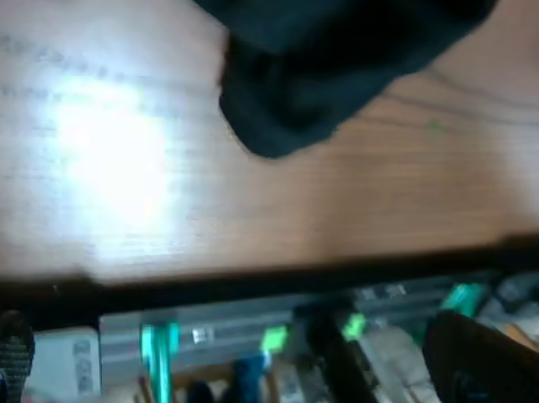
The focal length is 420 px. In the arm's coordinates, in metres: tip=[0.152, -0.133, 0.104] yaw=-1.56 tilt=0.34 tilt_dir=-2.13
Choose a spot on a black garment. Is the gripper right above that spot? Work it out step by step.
Black garment: at (339, 18)
Going straight down, the gripper lands at: (152, 108)
Offset right in the image ~ 0.065 m
Offset up in the image ~ 0.043 m
Image right, in the arm's axes = (cos(yaw), sin(yaw)) = (cos(-1.56), sin(-1.56)) = (0.011, -1.000)
Image up, in the arm's axes = (-sin(yaw), cos(yaw)) = (1.000, 0.011)
Move = offset right * image right + offset up * image up = 0.065 * (0.011, -1.000) + 0.043 * (1.000, 0.011) = (0.044, -0.065) m
Target = tip + move = (0.152, -0.133) + (0.044, -0.065) = (0.196, -0.198) m
Length of the move = sqrt(0.044**2 + (-0.065)**2) = 0.078 m
Lined up (within 0.02 m)? 0.078 >= 0.02, so no
